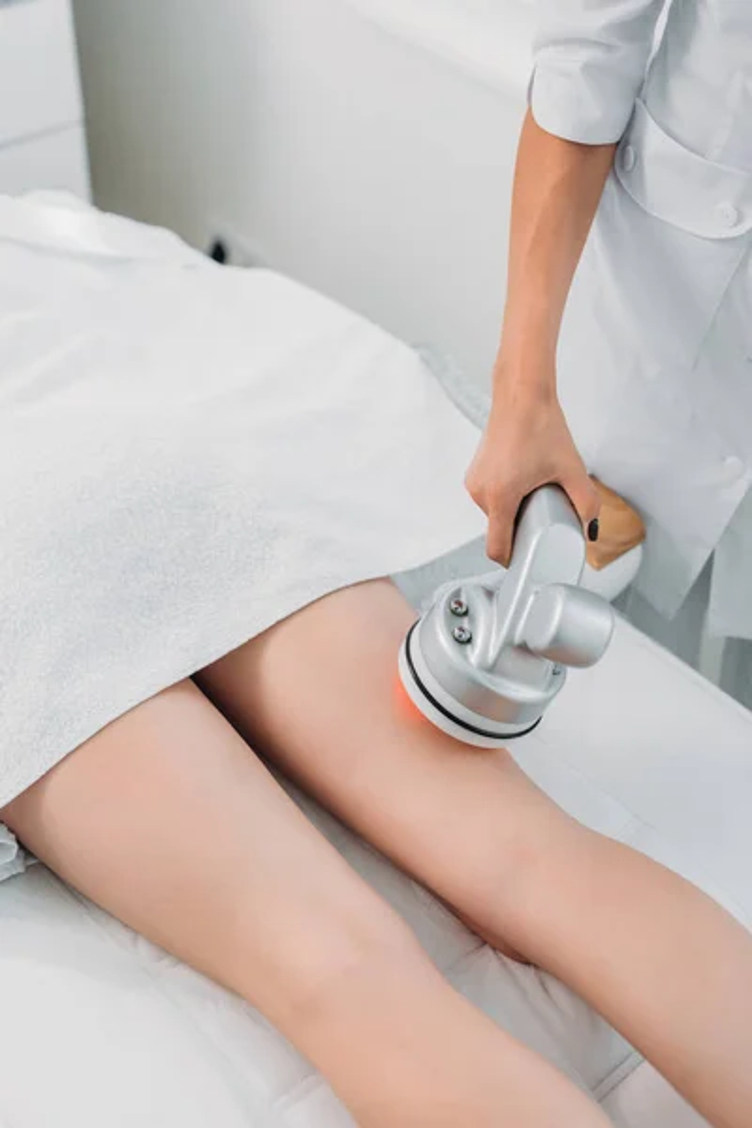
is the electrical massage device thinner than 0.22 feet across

No.

